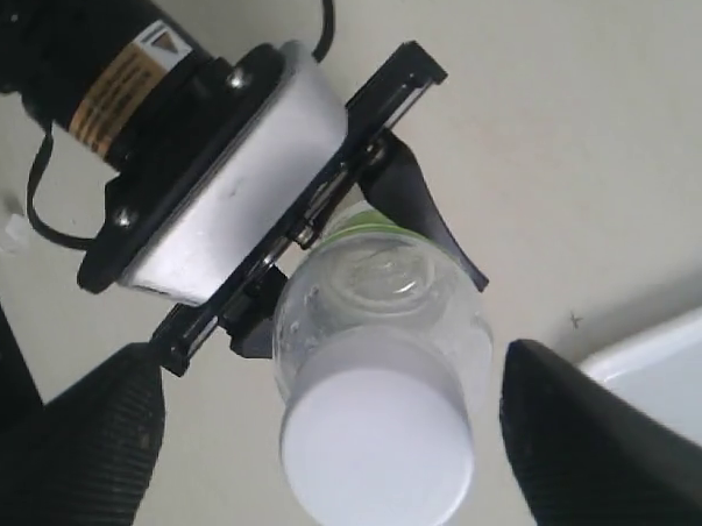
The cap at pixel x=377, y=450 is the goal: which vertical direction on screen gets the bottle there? down
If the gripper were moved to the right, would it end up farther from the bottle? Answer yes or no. no
